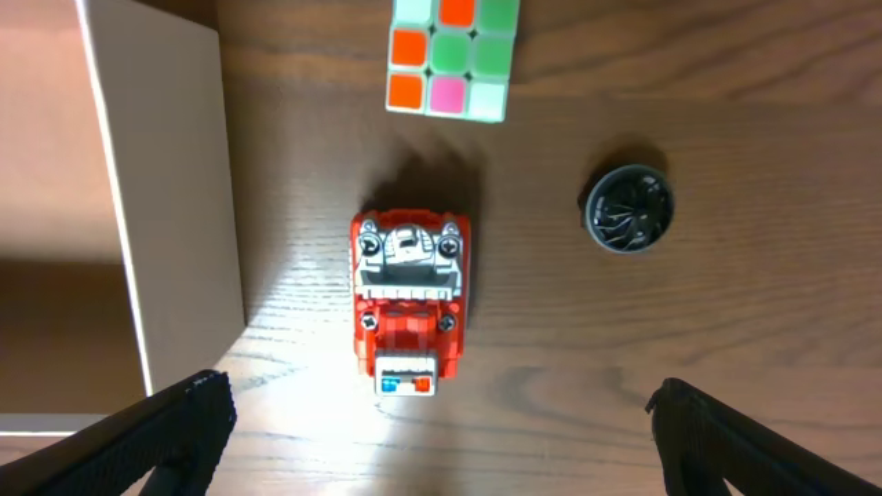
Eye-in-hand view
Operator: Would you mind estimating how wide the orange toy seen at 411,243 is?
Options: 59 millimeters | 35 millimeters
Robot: 59 millimeters
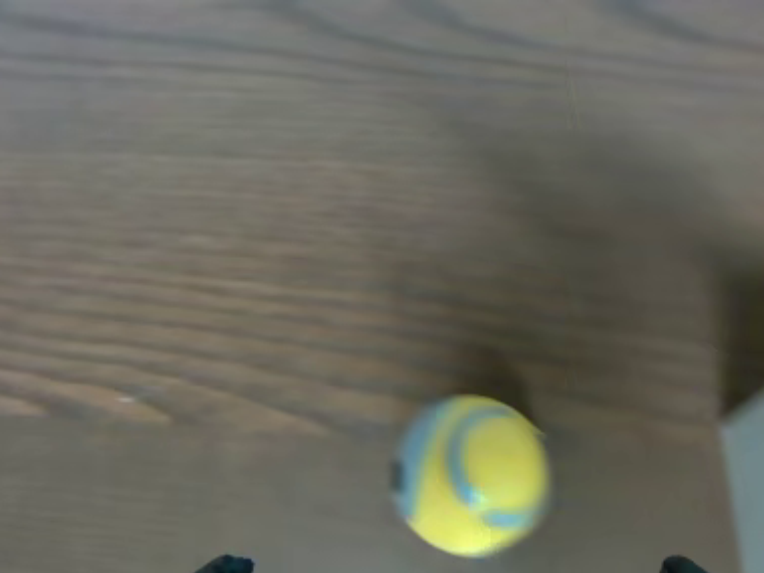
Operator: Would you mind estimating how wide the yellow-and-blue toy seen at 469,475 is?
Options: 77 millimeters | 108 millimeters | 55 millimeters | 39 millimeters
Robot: 55 millimeters
